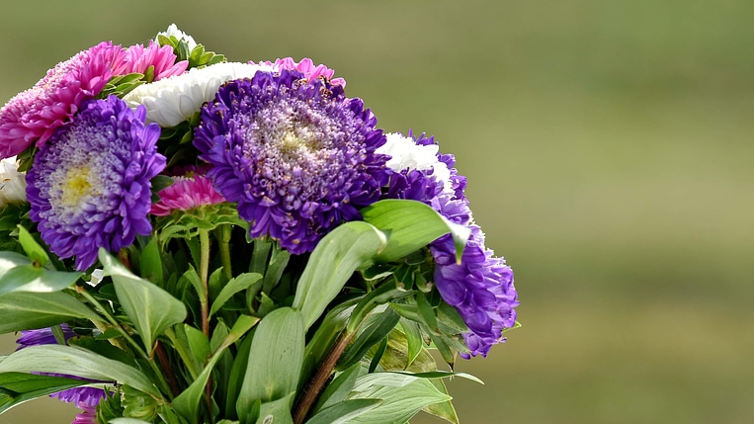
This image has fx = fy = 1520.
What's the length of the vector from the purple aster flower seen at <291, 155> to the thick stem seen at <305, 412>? About 0.093 m, straight-line.
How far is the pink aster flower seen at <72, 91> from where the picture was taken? That's 0.468 m.
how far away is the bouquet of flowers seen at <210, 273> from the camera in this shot About 0.500 m from the camera.
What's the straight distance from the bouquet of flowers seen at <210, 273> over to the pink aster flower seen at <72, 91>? It comes to 0.076 m.
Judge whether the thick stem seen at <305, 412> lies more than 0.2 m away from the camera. yes
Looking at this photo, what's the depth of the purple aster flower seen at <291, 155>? It's roughly 0.458 m from the lens.
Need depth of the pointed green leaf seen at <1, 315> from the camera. 0.488 m from the camera.
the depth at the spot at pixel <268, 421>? Around 0.483 m.
